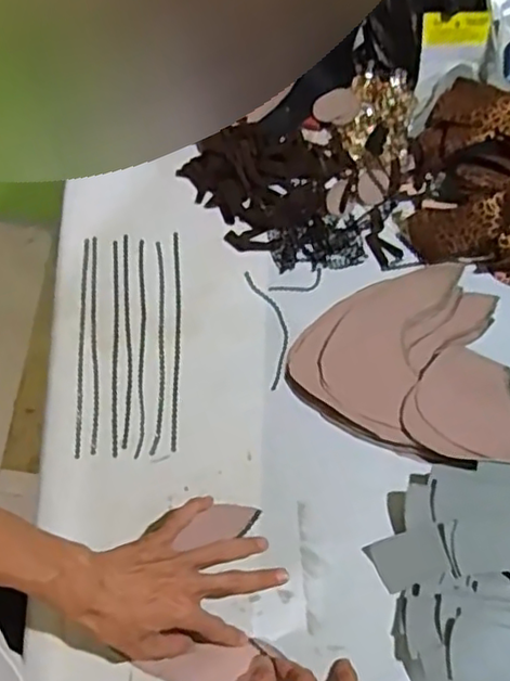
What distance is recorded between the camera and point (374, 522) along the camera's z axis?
2.042ft

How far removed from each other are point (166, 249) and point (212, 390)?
0.168 meters

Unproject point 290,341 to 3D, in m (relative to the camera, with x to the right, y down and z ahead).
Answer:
(0.034, 0.003, 0.685)

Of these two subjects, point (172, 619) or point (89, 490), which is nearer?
point (172, 619)

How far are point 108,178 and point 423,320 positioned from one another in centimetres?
37.0

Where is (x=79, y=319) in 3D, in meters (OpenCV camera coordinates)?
(-0.186, -0.021, 0.681)

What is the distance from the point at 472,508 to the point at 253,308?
0.943 feet

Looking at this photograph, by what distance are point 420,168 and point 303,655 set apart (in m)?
0.513

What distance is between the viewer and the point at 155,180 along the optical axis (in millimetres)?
741

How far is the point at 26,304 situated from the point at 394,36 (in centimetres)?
110.8

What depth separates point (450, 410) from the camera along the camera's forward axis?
0.656 m

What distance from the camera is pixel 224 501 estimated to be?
62.1cm

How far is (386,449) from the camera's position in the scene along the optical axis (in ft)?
2.118

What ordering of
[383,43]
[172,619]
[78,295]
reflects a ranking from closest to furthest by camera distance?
[172,619]
[78,295]
[383,43]

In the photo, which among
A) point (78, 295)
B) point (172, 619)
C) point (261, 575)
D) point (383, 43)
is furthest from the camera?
point (383, 43)

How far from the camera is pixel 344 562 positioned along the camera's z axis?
0.609m

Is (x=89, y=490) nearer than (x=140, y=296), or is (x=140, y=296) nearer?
(x=89, y=490)

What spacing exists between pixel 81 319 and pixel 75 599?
310 millimetres

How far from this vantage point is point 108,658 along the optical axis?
560 millimetres

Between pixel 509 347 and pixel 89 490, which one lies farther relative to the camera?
pixel 509 347

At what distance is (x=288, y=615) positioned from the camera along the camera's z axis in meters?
0.590

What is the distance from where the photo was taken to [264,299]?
2.317 feet

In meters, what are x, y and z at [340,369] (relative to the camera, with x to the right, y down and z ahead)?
(0.084, 0.031, 0.673)
